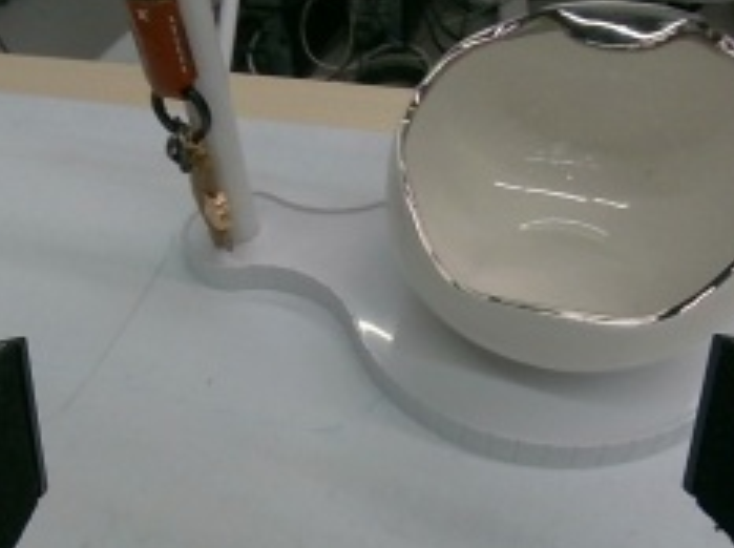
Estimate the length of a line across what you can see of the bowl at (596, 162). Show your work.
Physical size: about 12.6 cm
Opposite edges: (601, 1), (601, 370)
Size in the image = 370 - 1 = 369 px
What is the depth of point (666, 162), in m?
0.267
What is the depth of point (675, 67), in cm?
23.2
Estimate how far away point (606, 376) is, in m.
0.261
